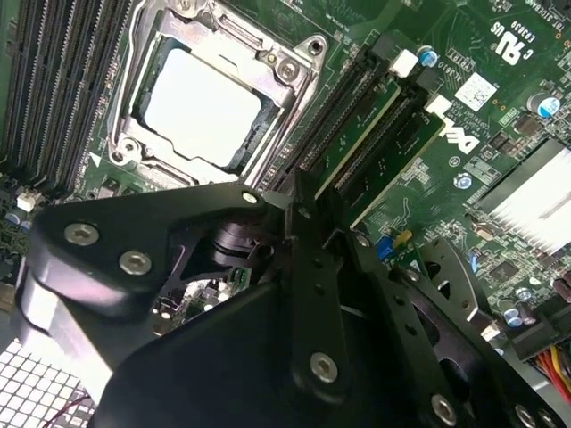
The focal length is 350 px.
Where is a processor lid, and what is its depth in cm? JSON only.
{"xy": [202, 107], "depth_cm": 15.2}
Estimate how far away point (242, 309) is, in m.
0.076
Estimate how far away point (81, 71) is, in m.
0.153
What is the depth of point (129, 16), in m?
0.139
